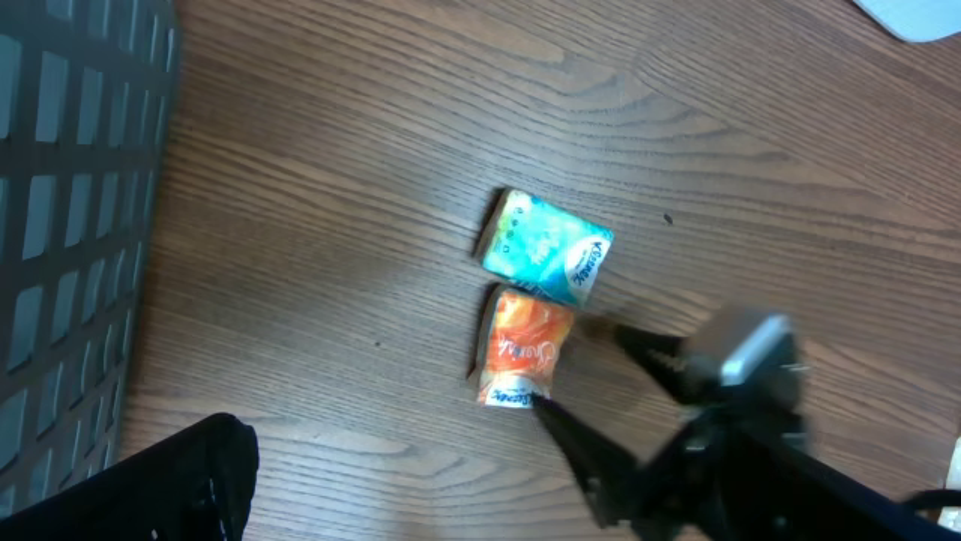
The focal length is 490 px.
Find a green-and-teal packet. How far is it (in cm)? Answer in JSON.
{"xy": [542, 247], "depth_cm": 30.1}
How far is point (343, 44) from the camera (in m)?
0.28
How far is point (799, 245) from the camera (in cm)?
37.0
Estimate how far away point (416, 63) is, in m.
0.29
